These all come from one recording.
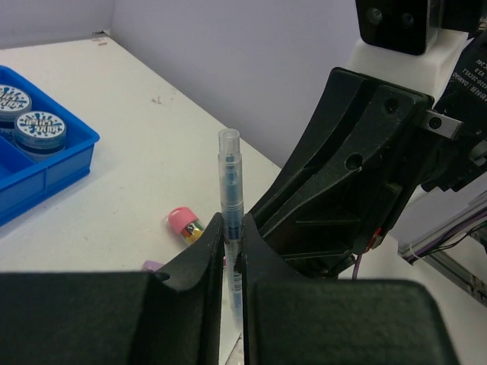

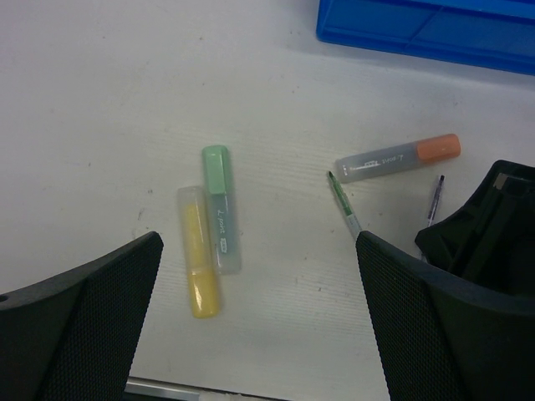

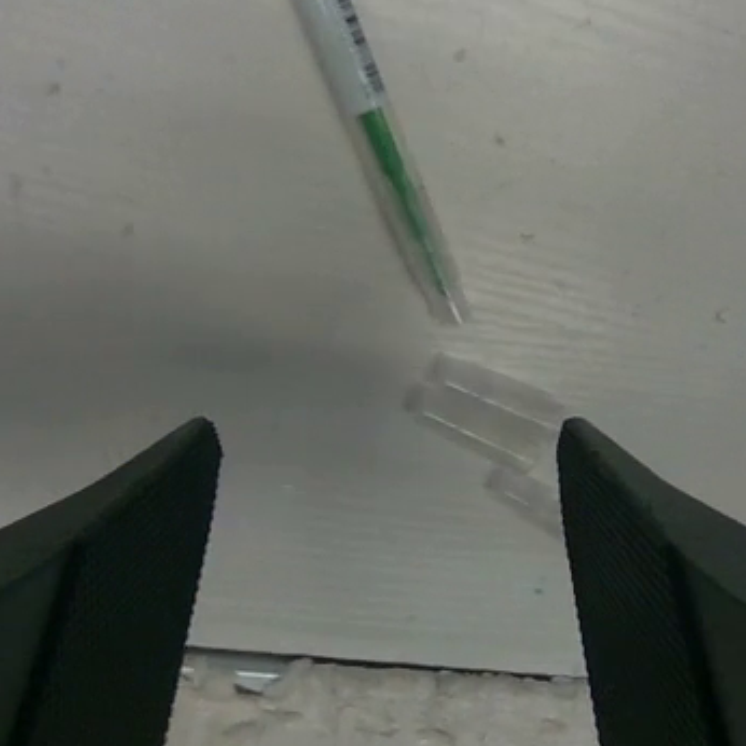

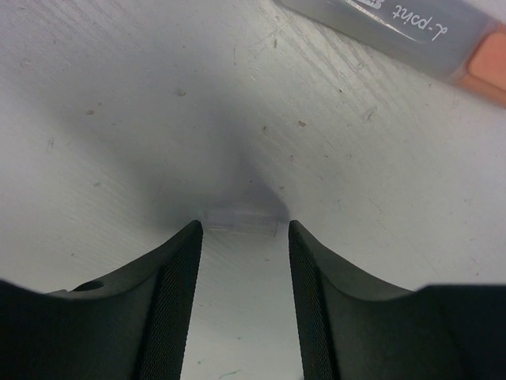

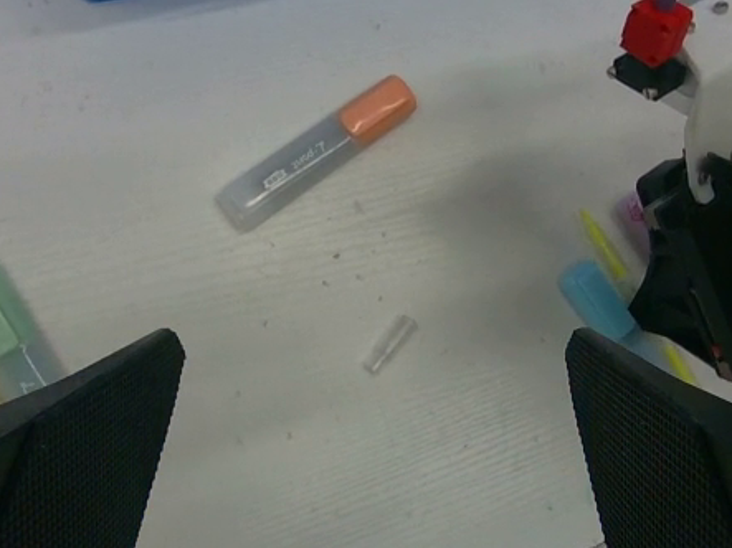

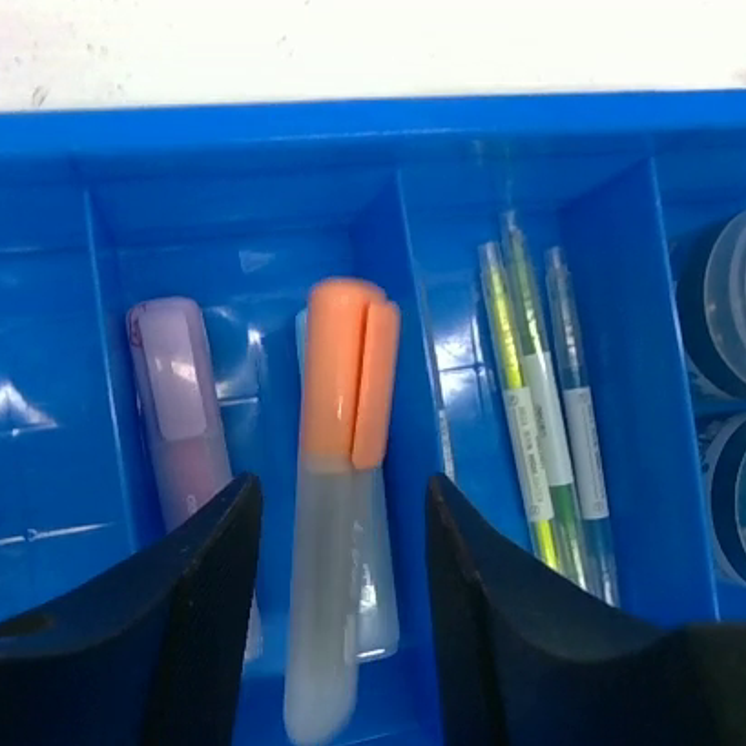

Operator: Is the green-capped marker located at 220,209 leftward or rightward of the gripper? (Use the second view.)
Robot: Left
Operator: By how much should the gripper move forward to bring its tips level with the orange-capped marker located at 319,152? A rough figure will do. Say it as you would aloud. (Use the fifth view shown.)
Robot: Eighteen centimetres
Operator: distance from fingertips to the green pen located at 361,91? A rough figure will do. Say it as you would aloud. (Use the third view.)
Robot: Nine centimetres
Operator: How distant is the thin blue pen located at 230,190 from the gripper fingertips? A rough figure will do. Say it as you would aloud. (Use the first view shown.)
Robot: Three centimetres
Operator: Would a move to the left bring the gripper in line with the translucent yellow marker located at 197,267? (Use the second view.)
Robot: Yes
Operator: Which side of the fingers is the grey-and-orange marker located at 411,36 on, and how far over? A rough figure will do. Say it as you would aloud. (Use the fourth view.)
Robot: Six centimetres right
